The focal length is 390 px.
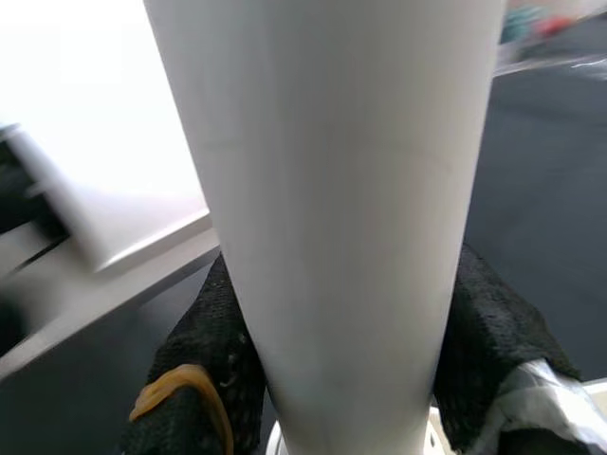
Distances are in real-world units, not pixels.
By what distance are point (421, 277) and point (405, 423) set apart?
1.20 inches

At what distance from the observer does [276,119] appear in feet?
0.190

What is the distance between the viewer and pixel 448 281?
2.27 inches

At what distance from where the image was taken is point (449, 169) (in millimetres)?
61

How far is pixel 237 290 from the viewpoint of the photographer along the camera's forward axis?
6.0 centimetres

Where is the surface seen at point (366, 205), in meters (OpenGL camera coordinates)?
(0.010, 0.003, -0.060)

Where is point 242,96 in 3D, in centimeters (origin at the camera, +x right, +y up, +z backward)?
(-0.9, 1.9, -5.7)

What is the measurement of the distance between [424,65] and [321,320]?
3.9 cm

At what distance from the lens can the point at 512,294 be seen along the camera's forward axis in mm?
63

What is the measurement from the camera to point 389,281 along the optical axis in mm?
57

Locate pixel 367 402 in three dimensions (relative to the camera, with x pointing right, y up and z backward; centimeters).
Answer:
(1.0, -2.9, -6.2)

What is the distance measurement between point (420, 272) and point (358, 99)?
0.090 ft

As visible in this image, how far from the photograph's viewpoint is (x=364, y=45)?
54 mm

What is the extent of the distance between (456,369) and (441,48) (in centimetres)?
4.9

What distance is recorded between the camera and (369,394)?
61 millimetres

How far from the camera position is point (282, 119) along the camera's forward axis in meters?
0.058
